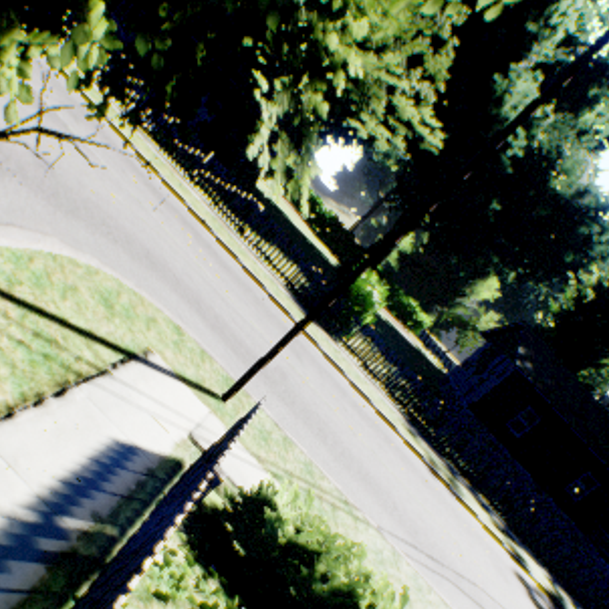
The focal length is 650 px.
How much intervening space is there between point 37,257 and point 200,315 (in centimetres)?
443

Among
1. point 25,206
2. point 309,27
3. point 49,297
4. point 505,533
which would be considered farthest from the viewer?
point 505,533

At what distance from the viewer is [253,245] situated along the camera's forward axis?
23.2 m

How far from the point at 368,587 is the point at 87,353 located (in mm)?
4030

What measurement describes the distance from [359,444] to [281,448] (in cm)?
517

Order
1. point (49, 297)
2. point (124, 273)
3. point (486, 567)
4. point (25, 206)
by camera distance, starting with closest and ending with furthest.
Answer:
1. point (49, 297)
2. point (25, 206)
3. point (124, 273)
4. point (486, 567)

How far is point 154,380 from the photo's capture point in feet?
26.7

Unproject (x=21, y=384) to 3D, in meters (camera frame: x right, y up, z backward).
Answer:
(-2.60, -0.74, -5.71)

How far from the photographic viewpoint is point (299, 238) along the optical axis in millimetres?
43584

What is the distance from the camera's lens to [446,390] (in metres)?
43.3

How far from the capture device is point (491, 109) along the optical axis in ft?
119

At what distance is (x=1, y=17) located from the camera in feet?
8.91

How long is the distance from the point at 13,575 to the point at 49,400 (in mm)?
2214

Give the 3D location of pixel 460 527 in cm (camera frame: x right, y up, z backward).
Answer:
(417, -600, -1680)

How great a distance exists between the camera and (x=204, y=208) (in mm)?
21426

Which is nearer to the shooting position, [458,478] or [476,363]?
[458,478]

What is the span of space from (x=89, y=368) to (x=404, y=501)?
9.25 m

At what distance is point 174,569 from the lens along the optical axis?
5.52m

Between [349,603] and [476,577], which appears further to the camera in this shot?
[476,577]

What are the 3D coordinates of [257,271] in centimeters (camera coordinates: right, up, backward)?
(-152, 90, -2056)

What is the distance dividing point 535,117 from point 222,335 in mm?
28060

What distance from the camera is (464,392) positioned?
39429 mm
